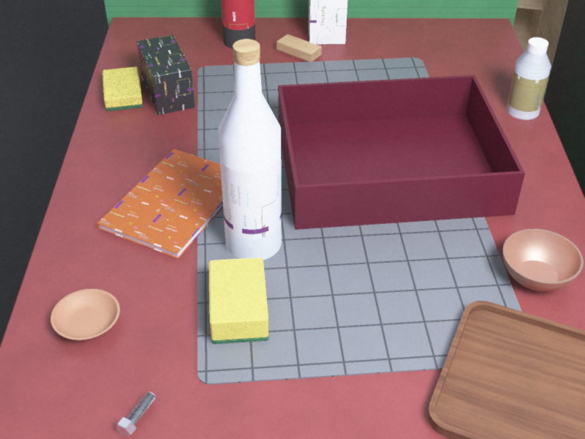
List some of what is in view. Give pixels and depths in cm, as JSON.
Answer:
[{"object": "bowl", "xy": [542, 260], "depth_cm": 107.6}, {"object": "sponge", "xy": [238, 301], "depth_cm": 97.2}]

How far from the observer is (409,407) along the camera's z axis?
910mm

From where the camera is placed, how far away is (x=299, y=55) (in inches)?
57.75

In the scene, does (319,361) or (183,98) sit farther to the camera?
(183,98)

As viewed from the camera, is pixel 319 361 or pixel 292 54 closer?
pixel 319 361

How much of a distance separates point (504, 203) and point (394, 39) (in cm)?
51.4

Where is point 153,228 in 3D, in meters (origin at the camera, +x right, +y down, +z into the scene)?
(-0.191, 0.013, 1.113)

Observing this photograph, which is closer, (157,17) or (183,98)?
(183,98)

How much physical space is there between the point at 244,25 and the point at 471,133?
46.3 cm

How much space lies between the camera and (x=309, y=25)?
1.51 metres

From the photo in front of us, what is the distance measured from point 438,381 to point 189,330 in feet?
1.00

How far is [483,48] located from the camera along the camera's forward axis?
1.50 m

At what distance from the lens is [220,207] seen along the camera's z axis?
1.16 meters

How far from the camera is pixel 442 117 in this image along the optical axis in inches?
52.27

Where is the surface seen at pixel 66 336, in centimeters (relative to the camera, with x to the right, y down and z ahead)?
(-26.8, 13.9, 96.2)

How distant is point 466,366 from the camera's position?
94.8 cm

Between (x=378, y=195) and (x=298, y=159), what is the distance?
0.609 ft

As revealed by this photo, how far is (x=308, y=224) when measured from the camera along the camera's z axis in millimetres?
1123
